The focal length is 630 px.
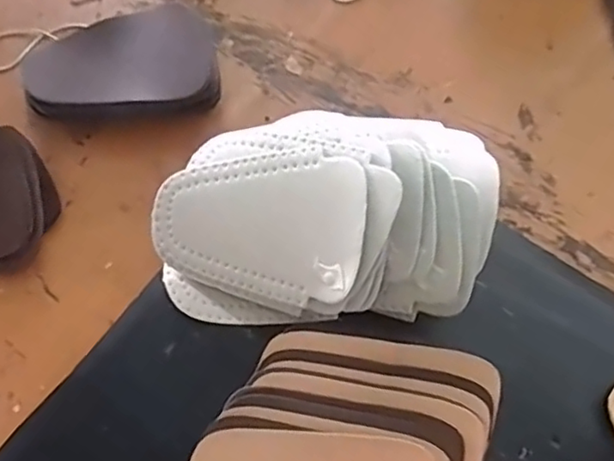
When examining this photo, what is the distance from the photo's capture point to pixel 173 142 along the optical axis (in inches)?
17.67

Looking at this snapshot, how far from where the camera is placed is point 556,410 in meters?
0.37

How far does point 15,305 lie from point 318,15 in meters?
0.32

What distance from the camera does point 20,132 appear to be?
439mm

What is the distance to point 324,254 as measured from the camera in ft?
1.16

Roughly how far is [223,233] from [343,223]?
73 mm

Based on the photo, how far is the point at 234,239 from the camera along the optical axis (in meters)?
0.37

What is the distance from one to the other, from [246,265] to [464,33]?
0.927ft

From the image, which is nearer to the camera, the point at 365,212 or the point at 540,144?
the point at 365,212

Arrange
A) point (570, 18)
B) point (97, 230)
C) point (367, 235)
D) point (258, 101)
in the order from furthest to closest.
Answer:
point (570, 18) > point (258, 101) > point (97, 230) > point (367, 235)

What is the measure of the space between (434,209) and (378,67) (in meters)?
0.18

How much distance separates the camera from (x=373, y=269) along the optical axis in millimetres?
352

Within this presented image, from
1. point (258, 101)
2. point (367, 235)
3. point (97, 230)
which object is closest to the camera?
point (367, 235)

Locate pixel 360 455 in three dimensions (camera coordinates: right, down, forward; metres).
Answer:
(0.028, 0.118, 0.332)

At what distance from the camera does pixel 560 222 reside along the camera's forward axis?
1.475ft

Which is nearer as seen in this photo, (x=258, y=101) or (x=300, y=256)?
(x=300, y=256)

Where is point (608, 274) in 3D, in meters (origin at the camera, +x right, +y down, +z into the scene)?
(0.204, 0.030, 0.436)

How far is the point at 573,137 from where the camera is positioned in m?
0.48

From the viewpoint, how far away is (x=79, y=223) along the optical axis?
0.42 meters

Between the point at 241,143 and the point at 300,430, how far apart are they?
0.551ft

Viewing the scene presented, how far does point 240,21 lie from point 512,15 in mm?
224

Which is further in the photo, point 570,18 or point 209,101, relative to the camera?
point 570,18

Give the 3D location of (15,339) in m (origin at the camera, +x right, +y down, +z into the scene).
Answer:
(-0.180, 0.067, 0.384)
